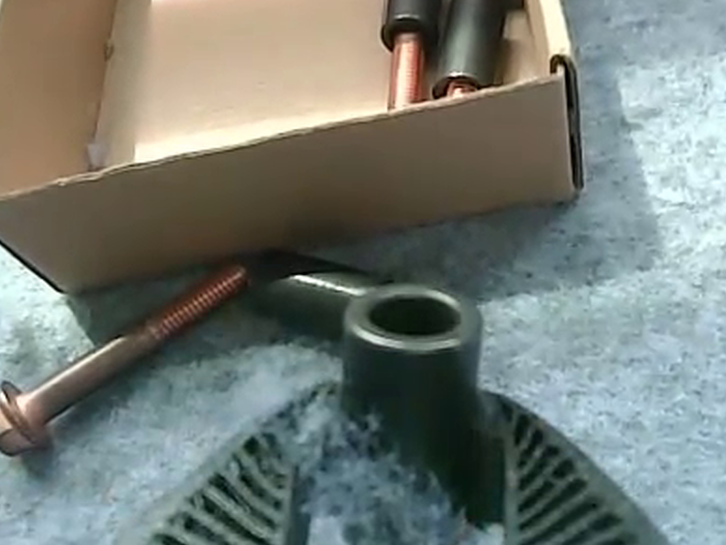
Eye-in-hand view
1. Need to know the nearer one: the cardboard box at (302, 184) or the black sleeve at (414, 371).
The black sleeve is in front.
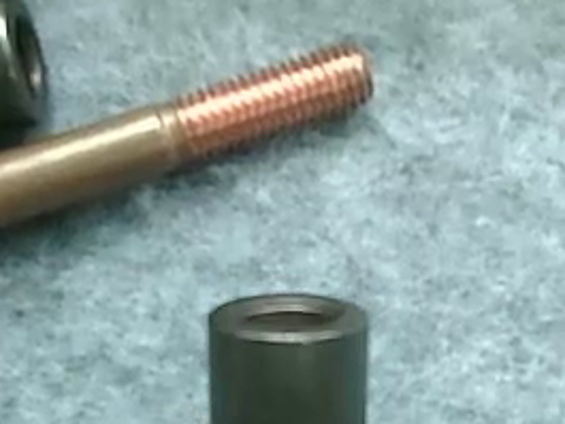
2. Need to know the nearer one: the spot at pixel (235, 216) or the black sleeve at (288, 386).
The black sleeve at (288, 386) is in front.
